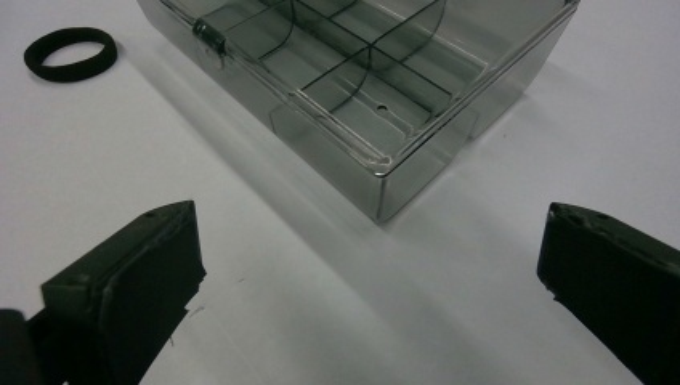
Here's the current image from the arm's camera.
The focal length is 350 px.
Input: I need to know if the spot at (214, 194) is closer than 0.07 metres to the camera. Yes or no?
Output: No.
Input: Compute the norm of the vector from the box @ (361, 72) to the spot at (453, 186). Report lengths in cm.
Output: Best guess: 8.2 centimetres.
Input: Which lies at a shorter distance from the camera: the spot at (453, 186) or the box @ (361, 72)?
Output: The spot at (453, 186) is closer to the camera.
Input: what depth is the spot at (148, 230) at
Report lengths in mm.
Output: About 70 millimetres.
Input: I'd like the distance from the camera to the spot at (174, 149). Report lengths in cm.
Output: It's roughly 17.0 centimetres from the lens.
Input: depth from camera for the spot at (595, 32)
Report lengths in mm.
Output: Looks like 205 millimetres.
